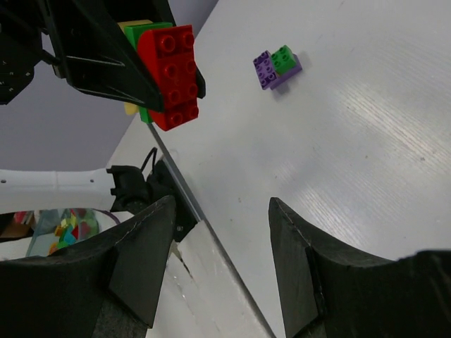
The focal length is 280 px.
The red lego near x=165, y=48 vs. the lighter purple curved brick near x=263, y=66: which is farther from the gripper fingertips?
A: the red lego B: the lighter purple curved brick
Answer:
B
In the camera's frame, what displacement brings the lighter purple curved brick near x=263, y=66 to where the green brick near x=282, y=59 is? Give left/right, up/down and forward/back.
A: 2.7 centimeters left; 0.2 centimeters up; 2.6 centimeters back B: 2.7 centimeters right; 0.2 centimeters up; 2.6 centimeters back
Answer:
B
